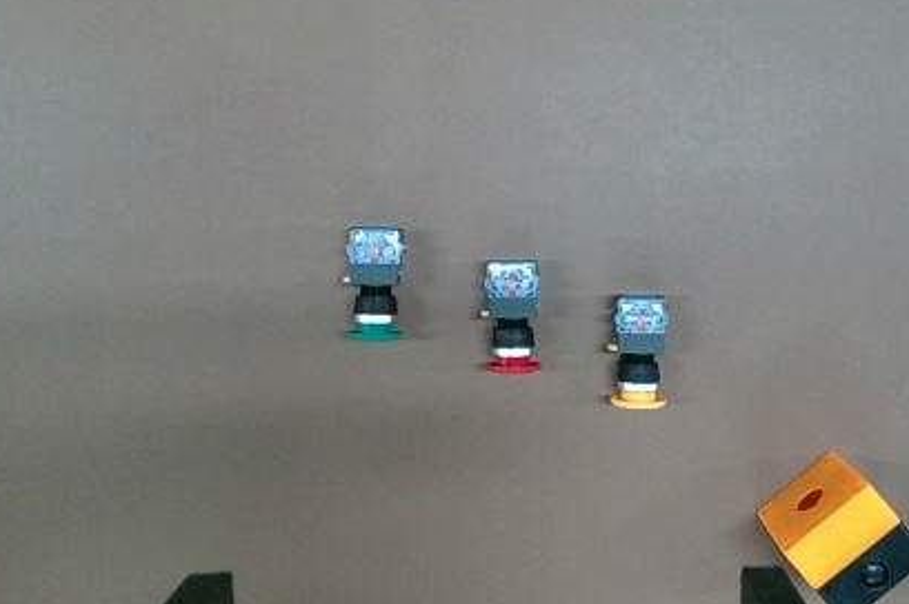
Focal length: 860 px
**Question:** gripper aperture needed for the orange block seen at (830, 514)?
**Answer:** Probably around 7.0 cm.

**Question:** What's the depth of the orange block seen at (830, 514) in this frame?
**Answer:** Around 54.9 cm.

